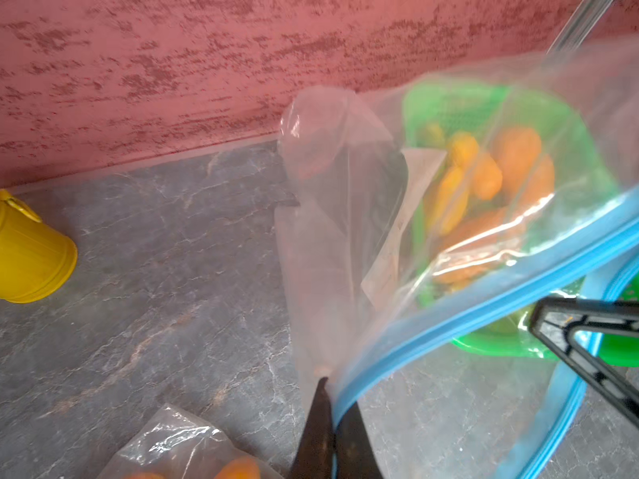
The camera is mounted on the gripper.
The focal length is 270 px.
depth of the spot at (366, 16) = 38 centimetres
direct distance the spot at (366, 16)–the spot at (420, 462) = 54 centimetres
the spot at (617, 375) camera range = 10 centimetres
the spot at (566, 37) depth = 51 centimetres
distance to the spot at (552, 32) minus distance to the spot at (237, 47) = 13 centimetres
